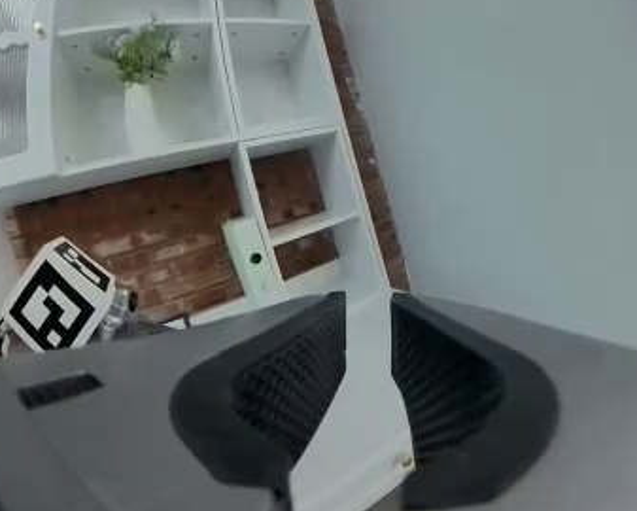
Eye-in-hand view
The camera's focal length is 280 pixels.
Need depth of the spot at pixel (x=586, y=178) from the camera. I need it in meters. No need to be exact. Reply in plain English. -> Looking through the camera, the spot at pixel (x=586, y=178) is about 0.49 m away.
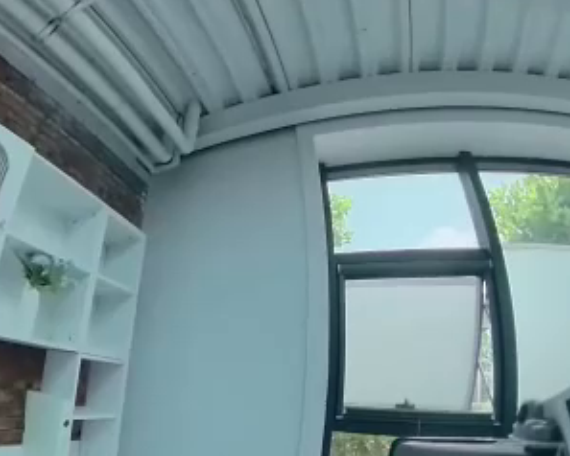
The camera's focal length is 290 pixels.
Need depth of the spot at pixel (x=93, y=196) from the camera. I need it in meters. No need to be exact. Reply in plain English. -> Looking through the camera, the spot at pixel (x=93, y=196) is about 1.06 m away.
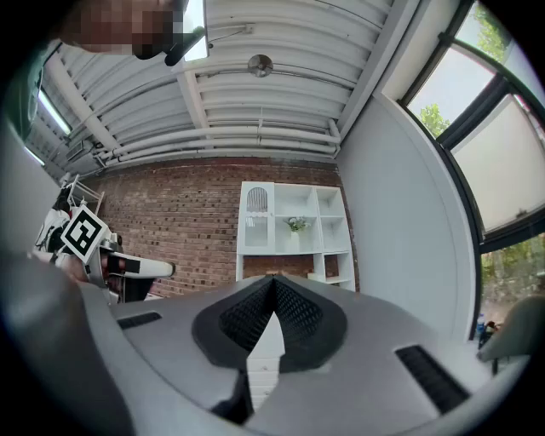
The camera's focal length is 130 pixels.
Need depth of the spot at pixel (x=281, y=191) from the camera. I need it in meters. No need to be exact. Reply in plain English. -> Looking through the camera, the spot at pixel (x=281, y=191) is about 1.34 m away.
